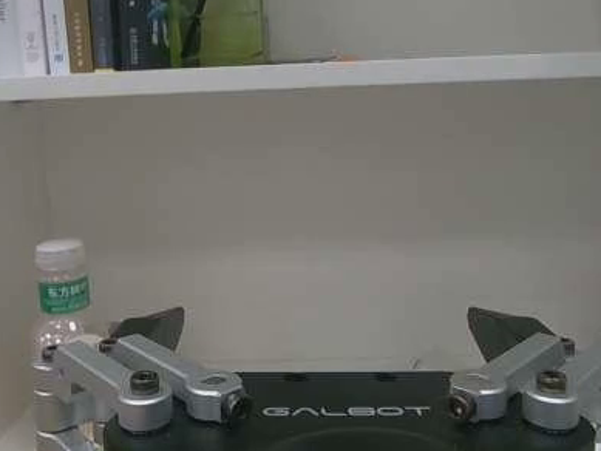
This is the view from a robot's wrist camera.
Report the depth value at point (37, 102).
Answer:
Around 69.4 cm.
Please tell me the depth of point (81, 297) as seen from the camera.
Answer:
Around 53.1 cm.
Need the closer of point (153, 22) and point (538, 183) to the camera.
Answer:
Point (153, 22).
